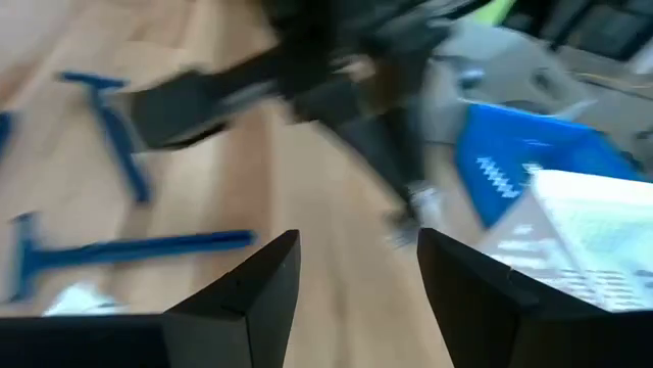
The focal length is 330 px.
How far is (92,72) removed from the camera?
0.860 feet

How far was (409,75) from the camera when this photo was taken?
0.135 meters

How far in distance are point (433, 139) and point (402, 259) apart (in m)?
0.150

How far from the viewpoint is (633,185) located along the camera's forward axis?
0.734 ft

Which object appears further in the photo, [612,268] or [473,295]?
[612,268]

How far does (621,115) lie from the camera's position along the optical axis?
10.249ft

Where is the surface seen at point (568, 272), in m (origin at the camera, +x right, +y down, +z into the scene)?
(0.117, 0.044, 0.161)

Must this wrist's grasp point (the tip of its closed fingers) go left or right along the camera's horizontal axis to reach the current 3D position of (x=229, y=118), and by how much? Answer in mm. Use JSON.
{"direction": "left", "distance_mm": 52}

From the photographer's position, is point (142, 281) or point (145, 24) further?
point (145, 24)

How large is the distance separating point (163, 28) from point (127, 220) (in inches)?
9.16

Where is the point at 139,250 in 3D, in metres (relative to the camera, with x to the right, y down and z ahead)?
(-0.105, 0.036, 0.178)

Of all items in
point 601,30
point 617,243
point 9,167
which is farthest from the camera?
point 601,30

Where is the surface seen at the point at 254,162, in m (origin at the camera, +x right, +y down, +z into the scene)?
(-0.060, -0.017, 0.253)

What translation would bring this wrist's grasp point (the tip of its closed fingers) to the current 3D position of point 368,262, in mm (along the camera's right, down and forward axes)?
(14, 35, 115)

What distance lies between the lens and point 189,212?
0.208 m

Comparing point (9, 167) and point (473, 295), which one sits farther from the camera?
point (9, 167)

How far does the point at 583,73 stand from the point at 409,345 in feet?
14.418

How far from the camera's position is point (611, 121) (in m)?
2.937

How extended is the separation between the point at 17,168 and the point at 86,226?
59 millimetres

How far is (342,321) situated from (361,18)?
15.8 cm

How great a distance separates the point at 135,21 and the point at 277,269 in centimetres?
35.8

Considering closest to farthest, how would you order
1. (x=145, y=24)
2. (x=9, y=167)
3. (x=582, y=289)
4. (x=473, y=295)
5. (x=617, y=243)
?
(x=473, y=295)
(x=582, y=289)
(x=9, y=167)
(x=617, y=243)
(x=145, y=24)

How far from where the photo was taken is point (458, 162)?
32.1cm

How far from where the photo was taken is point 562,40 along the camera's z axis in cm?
268.8

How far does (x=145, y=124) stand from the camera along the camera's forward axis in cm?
11.9

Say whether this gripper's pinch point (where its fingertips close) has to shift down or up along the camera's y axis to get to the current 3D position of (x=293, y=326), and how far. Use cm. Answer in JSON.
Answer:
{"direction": "down", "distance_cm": 6.0}

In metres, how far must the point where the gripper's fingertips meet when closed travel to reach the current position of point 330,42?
0.077
